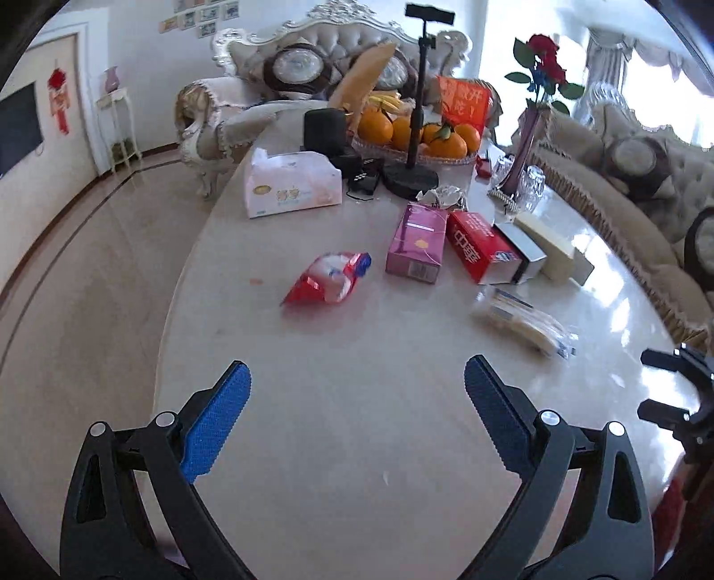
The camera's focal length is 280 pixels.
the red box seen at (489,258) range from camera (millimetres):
269
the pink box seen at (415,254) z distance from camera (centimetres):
27.6
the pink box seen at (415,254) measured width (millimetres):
55
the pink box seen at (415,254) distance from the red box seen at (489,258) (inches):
3.3
